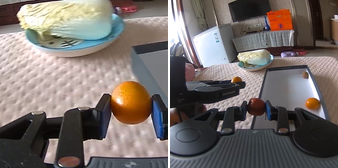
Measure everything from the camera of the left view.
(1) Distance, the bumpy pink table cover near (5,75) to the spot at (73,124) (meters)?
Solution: roughly 0.299 meters
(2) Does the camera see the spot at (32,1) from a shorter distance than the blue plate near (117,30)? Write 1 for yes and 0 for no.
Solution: 0
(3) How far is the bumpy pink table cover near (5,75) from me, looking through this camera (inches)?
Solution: Close to 14.2 inches.
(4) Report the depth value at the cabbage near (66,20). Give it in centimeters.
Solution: Maybe 38.5 centimeters.
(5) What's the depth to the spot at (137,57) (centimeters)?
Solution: Close to 29.4 centimeters.
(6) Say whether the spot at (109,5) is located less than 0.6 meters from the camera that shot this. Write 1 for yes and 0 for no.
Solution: 1
